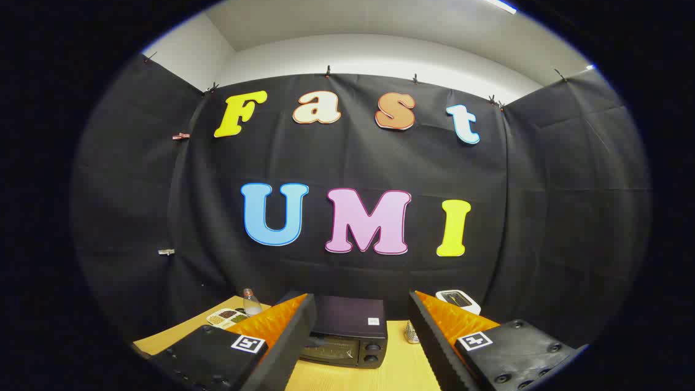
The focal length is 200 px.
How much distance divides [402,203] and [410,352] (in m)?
0.70

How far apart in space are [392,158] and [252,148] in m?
0.72

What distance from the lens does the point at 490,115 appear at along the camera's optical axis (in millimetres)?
967

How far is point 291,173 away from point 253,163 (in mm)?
226

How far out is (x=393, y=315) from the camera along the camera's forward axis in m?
0.78

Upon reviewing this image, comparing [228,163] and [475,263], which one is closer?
[475,263]

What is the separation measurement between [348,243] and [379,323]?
1.552 feet

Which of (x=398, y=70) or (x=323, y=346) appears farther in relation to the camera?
(x=398, y=70)

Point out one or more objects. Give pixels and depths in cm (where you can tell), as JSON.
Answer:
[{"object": "wooden desk", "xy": [346, 390]}, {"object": "closed black toaster oven", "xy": [347, 337], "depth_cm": 35.1}]

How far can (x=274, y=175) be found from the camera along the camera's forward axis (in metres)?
0.93

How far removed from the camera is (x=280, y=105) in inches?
39.75

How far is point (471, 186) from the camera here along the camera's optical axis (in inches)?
34.92

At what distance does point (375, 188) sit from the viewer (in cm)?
90.0

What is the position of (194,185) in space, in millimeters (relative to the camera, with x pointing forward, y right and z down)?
(933, -901, -93)

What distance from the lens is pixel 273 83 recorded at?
3.453ft

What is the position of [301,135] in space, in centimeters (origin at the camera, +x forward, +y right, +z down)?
(96.6, -23.5, -35.2)

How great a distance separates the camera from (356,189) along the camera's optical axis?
2.960ft

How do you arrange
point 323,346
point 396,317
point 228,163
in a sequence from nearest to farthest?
point 323,346
point 396,317
point 228,163
